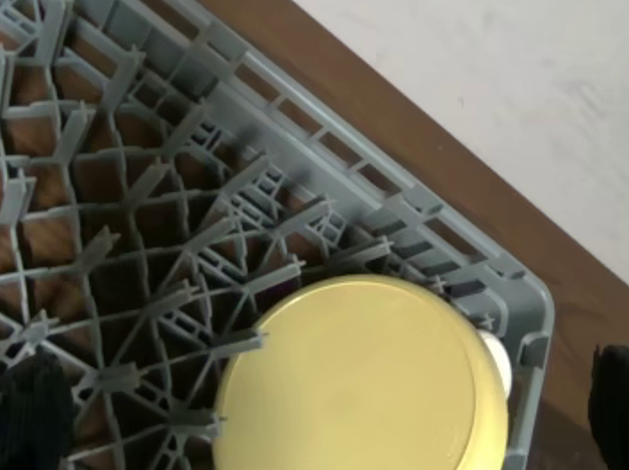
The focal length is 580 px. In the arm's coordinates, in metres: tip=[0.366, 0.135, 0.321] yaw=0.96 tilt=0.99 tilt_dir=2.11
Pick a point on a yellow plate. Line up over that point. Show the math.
Yellow plate: pixel (364, 412)
Going straight down, the gripper lands at: (38, 411)
Gap right in the picture: about 0.158 m
Gap up in the picture: about 0.002 m
Picture right, in the arm's axes = (cos(yaw), sin(yaw)) = (cos(0.96), sin(0.96)) = (0.574, 0.819)
Picture up, in the arm's axes = (-sin(yaw), cos(yaw)) = (-0.819, 0.574)
Move = gap right * picture right + gap up * picture up = 0.158 * (0.574, 0.819) + 0.002 * (-0.819, 0.574) = (0.089, 0.131) m
Goal = tip + move = (0.366, 0.135) + (0.089, 0.131) = (0.455, 0.266) m
Distance to move = sqrt(0.089^2 + 0.131^2) = 0.158 m
Lined up before the move (within 0.02 m)? 0.158 >= 0.02, so no
